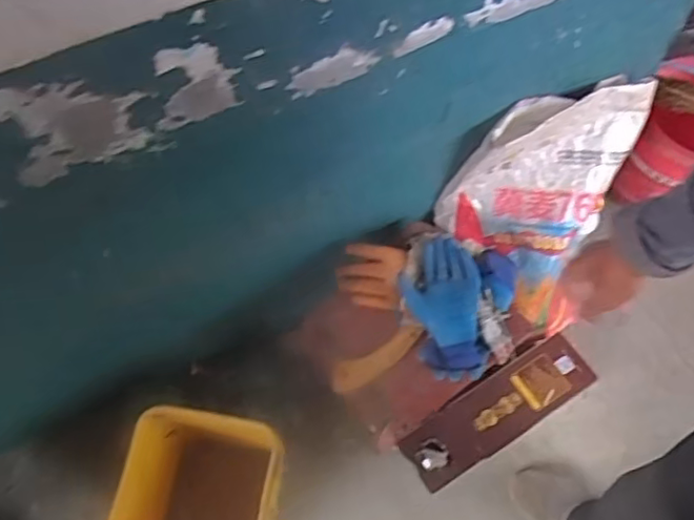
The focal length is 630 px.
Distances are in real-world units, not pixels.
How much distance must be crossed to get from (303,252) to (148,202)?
12.87 inches

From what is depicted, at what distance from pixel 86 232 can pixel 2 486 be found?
0.730 metres

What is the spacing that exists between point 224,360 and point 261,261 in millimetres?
321

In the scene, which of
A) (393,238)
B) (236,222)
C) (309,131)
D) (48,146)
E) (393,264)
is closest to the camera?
(48,146)

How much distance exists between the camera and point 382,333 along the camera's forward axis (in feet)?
3.401

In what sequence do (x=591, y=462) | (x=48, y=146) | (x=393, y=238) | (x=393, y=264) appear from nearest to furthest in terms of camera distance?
(x=48, y=146)
(x=393, y=264)
(x=393, y=238)
(x=591, y=462)

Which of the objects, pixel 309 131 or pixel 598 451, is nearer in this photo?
pixel 309 131

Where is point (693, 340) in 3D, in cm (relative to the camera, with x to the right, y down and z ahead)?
(73.4, 17.1, 136.7)

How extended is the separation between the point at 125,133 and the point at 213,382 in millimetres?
662

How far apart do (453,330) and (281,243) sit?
0.300 meters

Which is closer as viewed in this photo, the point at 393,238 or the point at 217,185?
the point at 217,185

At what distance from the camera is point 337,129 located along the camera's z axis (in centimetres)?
81.7

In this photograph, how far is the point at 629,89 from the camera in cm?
101.9

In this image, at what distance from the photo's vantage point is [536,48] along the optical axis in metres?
0.874

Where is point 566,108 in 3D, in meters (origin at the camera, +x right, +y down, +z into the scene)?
(0.341, -0.237, 0.989)

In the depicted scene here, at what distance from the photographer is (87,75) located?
584mm

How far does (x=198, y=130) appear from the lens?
70.5cm

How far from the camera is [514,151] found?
109.2cm

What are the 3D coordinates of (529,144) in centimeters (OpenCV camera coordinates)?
(31.0, -19.8, 108.1)

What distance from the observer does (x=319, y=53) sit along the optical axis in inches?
27.16

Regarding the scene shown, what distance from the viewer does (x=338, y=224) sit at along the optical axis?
1.013 metres

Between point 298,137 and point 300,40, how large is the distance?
0.510 feet

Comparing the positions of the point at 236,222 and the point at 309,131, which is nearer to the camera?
the point at 309,131
